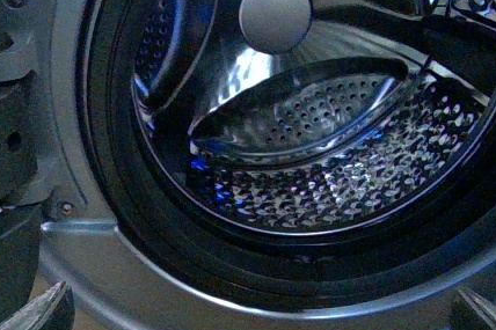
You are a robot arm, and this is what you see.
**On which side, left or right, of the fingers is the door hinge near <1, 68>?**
left

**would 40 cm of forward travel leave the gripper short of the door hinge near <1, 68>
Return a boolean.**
False

